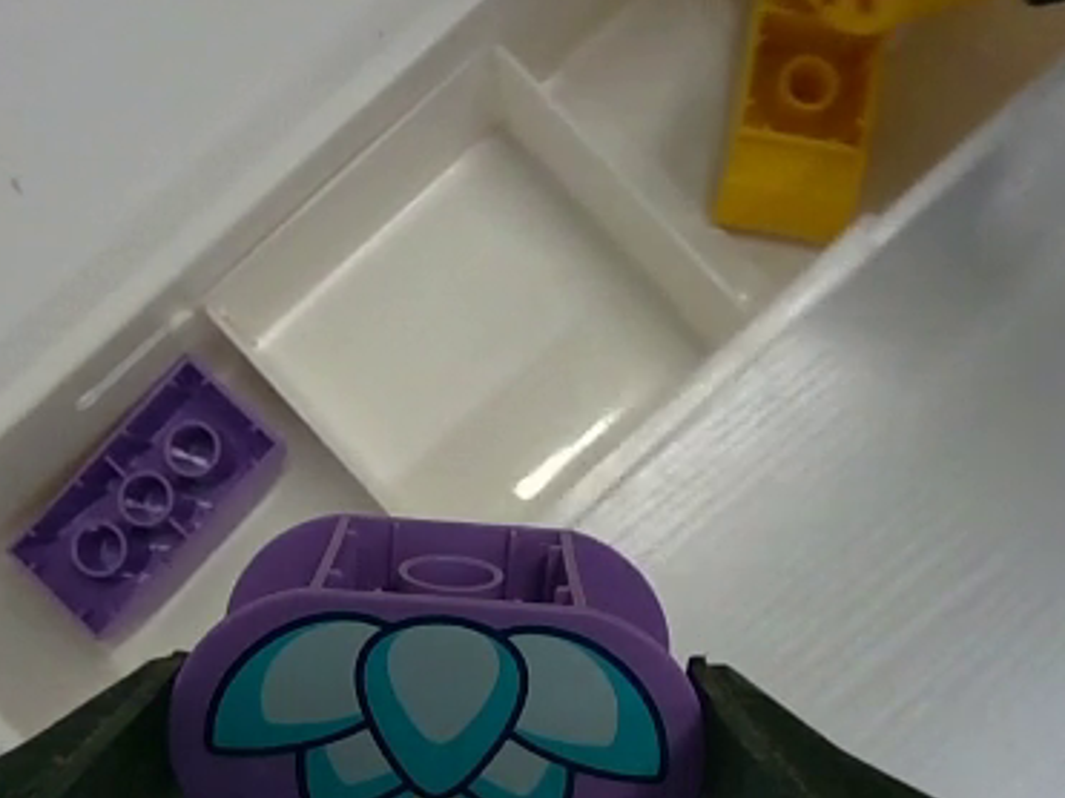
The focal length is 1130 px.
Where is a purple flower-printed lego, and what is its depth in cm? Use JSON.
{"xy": [429, 704], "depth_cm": 12.9}
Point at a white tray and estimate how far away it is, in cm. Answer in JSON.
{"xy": [472, 302], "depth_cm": 28.4}
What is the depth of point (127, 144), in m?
0.290
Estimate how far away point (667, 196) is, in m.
0.284
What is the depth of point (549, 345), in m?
0.283
